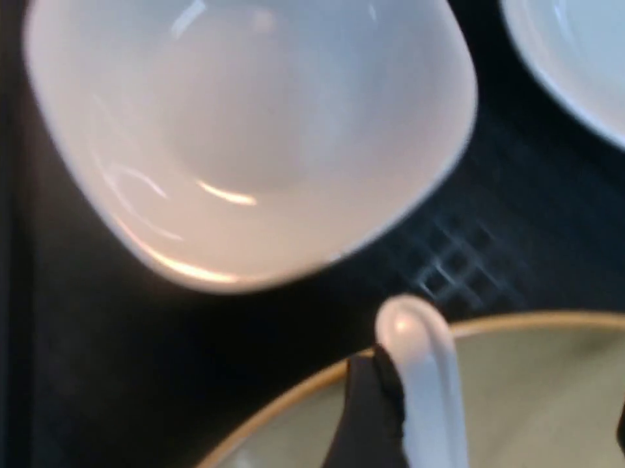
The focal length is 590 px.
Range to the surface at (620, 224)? 21.7 cm, roughly.
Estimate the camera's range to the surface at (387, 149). 19.6 cm from the camera.
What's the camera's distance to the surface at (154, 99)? Looks like 21.5 cm.
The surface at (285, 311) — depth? 21.3 cm.
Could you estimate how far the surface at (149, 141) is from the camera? It's 21.2 cm away.
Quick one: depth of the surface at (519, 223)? Its depth is about 21.7 cm.
